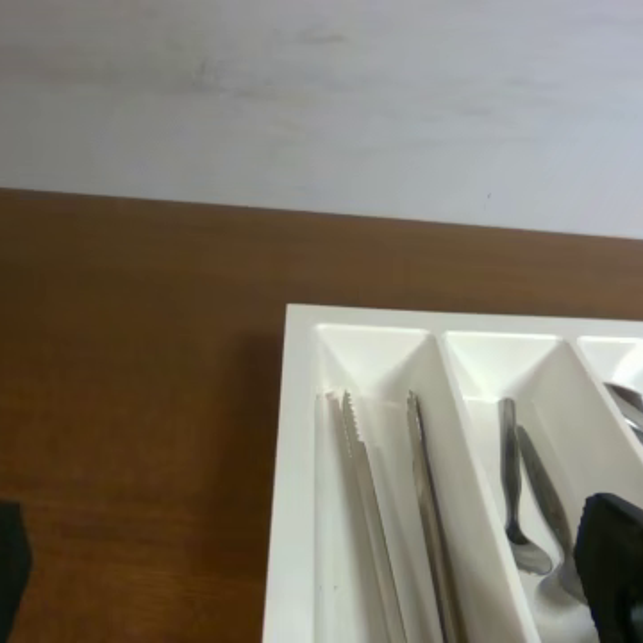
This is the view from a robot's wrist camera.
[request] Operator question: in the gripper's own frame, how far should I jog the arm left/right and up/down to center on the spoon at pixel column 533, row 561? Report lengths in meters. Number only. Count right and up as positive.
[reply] 0.104, -0.142
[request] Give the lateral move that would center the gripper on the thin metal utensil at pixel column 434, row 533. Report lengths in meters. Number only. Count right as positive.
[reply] 0.063
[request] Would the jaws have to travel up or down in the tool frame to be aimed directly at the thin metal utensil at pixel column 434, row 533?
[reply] down
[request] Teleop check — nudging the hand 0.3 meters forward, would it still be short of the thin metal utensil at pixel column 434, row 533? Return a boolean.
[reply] False
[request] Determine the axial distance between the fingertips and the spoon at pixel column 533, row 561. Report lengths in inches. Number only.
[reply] 4.7
